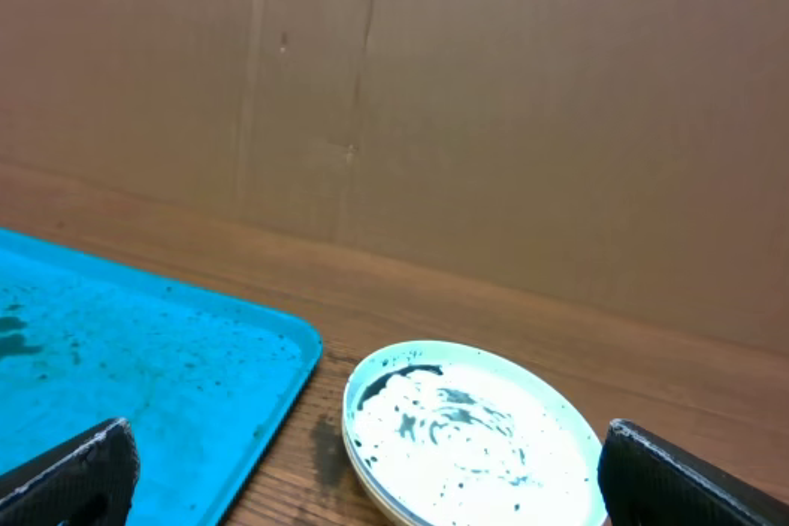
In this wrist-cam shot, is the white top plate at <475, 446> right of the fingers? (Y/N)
Y
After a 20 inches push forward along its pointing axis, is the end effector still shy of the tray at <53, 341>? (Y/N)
N
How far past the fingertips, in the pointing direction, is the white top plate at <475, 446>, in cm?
18.4
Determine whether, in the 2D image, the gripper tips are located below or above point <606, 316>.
below
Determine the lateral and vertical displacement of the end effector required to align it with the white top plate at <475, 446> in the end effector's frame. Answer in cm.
right 7.5 and down 18.3
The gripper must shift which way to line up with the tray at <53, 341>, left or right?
left
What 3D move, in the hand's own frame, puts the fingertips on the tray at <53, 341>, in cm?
left 24.6, down 13.7 and forward 24.3
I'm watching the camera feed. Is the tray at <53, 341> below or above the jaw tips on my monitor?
above
